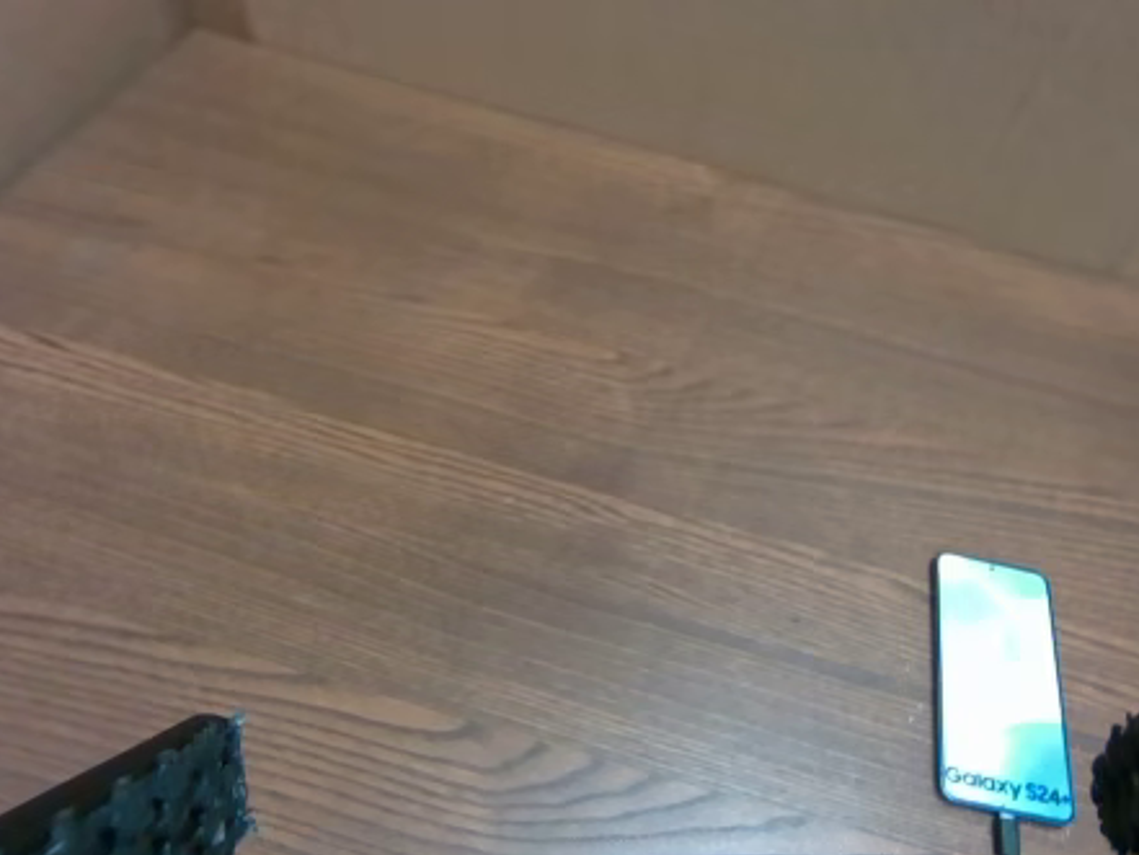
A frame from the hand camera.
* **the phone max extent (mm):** 153
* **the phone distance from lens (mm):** 481
